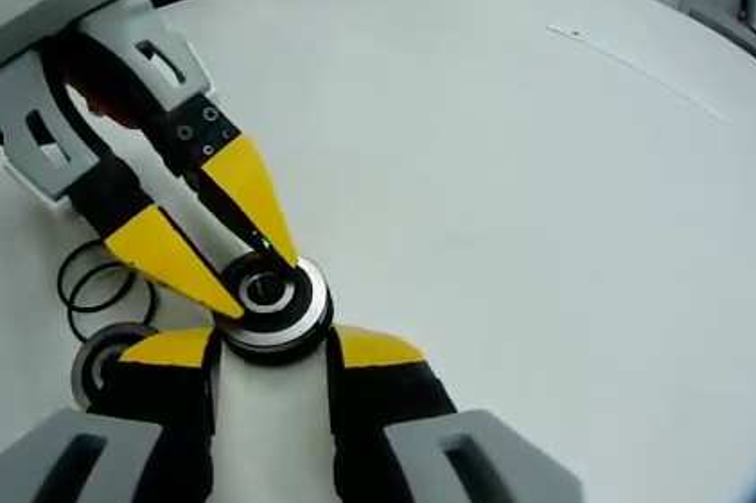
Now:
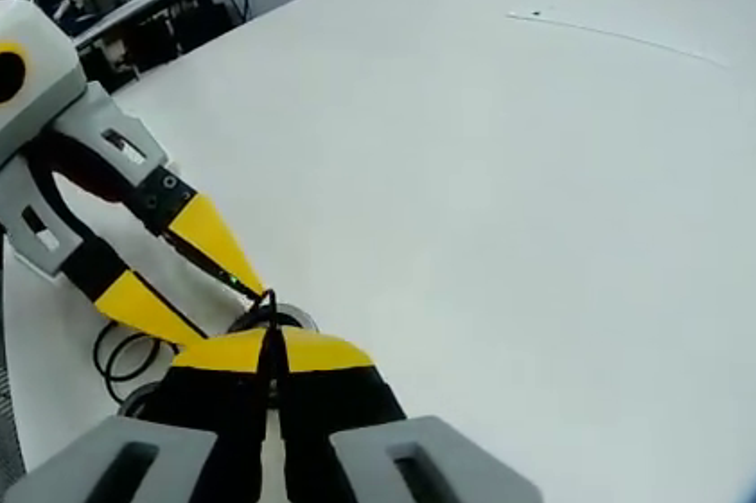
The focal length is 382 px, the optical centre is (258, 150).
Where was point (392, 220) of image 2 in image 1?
[412, 196]
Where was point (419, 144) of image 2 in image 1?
[447, 126]
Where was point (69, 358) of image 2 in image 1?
[36, 282]
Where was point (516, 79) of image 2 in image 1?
[549, 90]
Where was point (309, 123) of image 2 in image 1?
[335, 81]
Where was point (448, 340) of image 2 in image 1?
[455, 335]
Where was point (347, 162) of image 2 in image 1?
[371, 127]
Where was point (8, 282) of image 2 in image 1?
out of view
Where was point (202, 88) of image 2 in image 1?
[224, 27]
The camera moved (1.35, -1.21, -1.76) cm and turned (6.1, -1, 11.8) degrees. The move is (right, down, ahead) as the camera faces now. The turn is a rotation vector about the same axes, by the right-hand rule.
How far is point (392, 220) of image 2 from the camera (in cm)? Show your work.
Match in image 1: (412, 196)
Lens distortion: too large to triangulate
Estimated depth ~ 19.2 cm
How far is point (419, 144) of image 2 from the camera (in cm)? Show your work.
Match in image 1: (447, 126)
Lens distortion: too large to triangulate
Estimated depth ~ 23.4 cm
